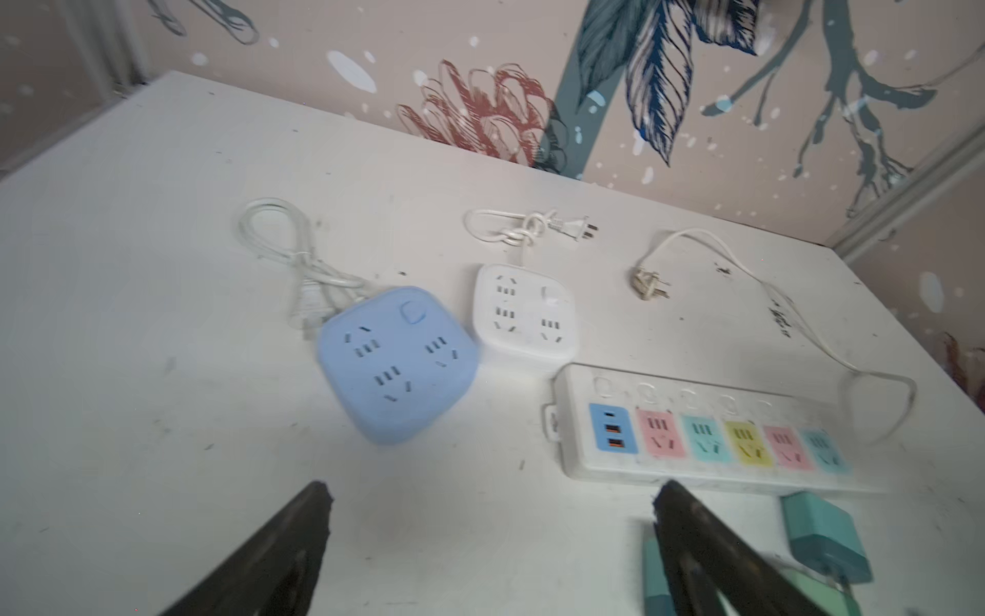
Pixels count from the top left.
Would pushing the long white power strip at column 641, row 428 to the left, as seen from the camera, move it toward the teal plug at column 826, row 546?
[1] no
[2] yes
[1]
If this image had been mistakenly mirrored left-to-right, on which side of the long white power strip would the teal plug appear, left or right?
[1] left
[2] right
[1]
